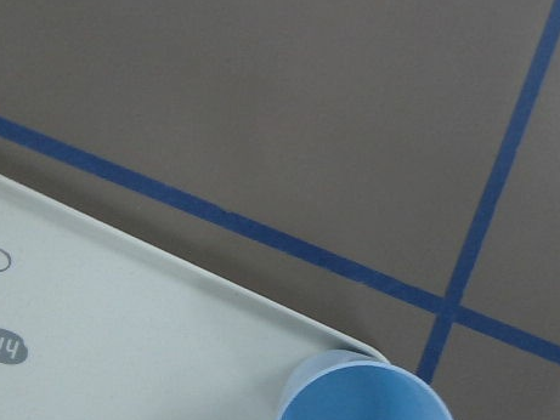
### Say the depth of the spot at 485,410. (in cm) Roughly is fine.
About 30 centimetres

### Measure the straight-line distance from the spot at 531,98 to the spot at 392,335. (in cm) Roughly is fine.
About 16 centimetres

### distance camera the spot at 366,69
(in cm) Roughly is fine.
About 31 centimetres

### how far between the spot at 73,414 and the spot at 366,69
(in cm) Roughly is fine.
About 24 centimetres

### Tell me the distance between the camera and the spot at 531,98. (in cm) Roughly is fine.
About 32 centimetres

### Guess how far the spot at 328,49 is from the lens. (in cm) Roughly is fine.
About 31 centimetres

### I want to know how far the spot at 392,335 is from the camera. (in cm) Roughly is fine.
About 30 centimetres

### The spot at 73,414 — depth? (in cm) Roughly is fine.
About 29 centimetres

